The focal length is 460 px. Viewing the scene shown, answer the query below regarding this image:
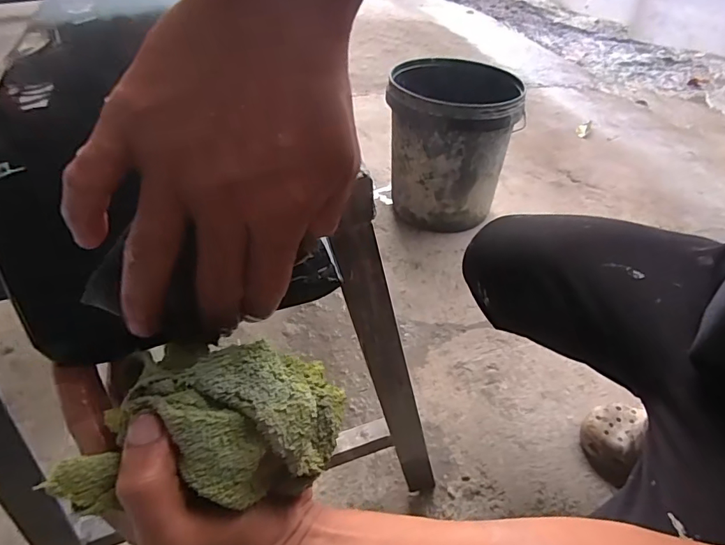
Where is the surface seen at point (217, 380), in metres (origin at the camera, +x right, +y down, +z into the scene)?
(-0.063, 0.047, 0.209)

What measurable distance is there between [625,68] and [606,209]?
149.4cm

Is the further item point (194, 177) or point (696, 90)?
point (696, 90)

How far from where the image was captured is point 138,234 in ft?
0.622

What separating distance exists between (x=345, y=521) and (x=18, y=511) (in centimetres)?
34.2

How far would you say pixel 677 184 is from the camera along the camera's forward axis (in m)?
1.311

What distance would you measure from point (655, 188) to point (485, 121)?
738 mm

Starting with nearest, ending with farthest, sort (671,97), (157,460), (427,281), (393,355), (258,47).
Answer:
(258,47)
(157,460)
(393,355)
(427,281)
(671,97)

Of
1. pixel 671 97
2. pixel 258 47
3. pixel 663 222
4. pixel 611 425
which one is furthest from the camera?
pixel 671 97

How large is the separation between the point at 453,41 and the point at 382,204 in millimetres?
1405

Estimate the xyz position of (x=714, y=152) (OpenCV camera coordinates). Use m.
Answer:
(1.245, -0.424, 1.481)

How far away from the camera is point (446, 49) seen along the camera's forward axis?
215.4 centimetres

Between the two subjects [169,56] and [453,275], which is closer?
[169,56]

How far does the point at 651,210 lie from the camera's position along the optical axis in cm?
118.4

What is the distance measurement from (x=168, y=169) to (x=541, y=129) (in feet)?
5.287

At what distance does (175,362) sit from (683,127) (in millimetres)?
2059

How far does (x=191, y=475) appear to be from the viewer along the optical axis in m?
0.195

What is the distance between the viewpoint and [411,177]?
1022mm

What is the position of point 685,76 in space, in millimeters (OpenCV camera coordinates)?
(1629, -990, 2126)

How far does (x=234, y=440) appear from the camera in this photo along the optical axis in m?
0.202

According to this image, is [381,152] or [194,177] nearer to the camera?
[194,177]

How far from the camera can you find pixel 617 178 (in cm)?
130.7

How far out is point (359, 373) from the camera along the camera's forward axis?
0.801m
